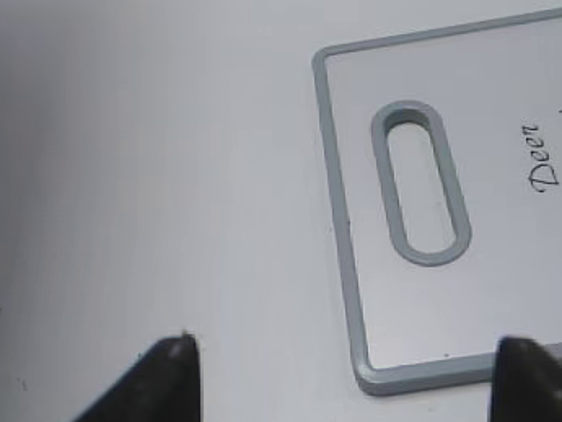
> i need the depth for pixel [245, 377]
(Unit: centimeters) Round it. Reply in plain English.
The estimated depth of pixel [245, 377] from the camera is 37 cm.
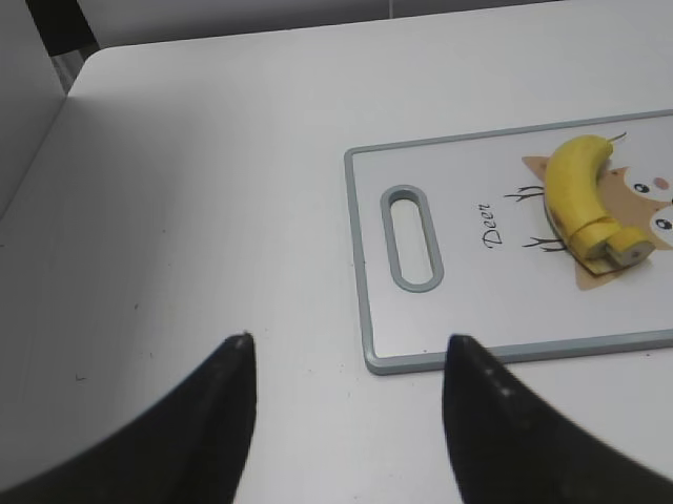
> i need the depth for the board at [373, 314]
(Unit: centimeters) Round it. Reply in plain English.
The estimated depth of the board at [373, 314] from the camera is 37 cm.
